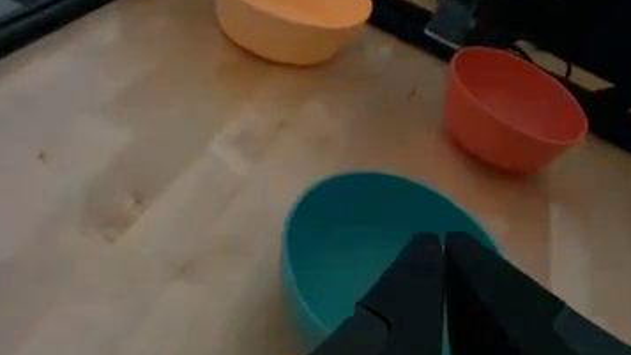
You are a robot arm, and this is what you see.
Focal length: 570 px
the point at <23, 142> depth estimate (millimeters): 412
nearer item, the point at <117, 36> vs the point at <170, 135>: point at <170, 135>
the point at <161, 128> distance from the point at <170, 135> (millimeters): 9
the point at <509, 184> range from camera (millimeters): 556
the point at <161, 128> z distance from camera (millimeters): 462
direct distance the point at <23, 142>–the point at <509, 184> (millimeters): 418
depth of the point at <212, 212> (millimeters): 416
